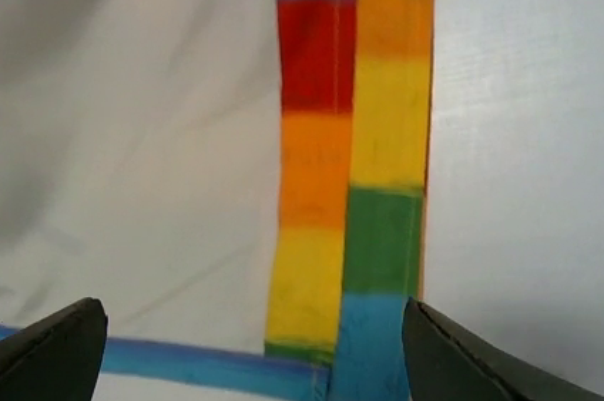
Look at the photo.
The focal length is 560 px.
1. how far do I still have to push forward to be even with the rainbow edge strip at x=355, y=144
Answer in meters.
roughly 0.124 meters
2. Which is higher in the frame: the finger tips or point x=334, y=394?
the finger tips
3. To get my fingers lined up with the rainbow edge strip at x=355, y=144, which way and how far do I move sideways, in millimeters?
43 millimeters to the right
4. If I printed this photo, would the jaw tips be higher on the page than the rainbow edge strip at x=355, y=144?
no
